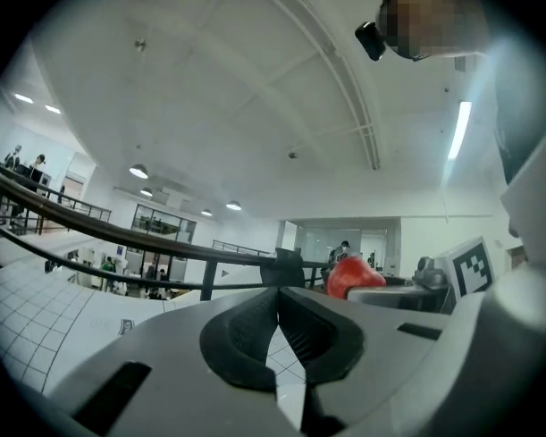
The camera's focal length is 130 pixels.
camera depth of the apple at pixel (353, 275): 5.8 in
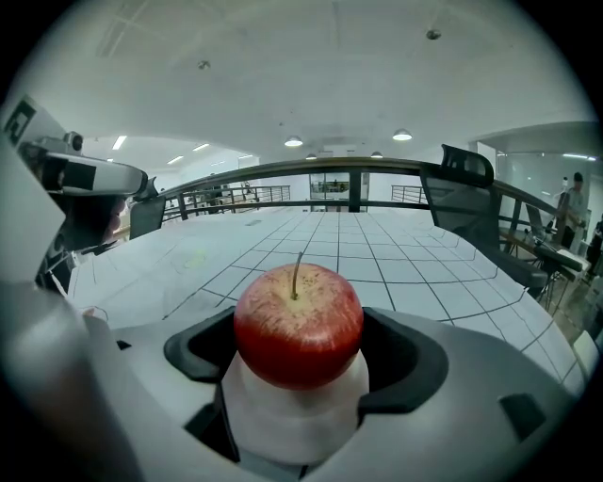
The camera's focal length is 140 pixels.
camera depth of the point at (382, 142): 182.2 in
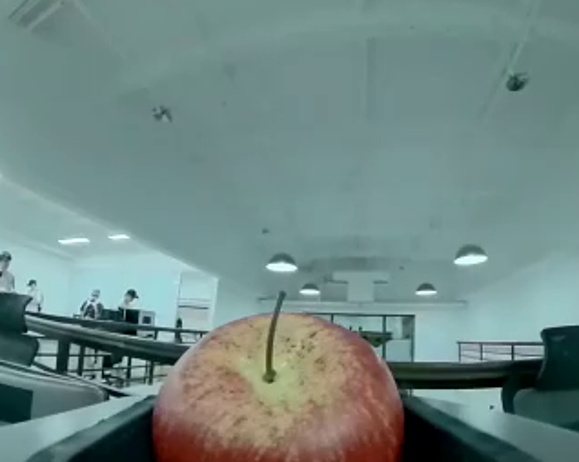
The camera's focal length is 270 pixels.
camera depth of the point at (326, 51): 94.9 in
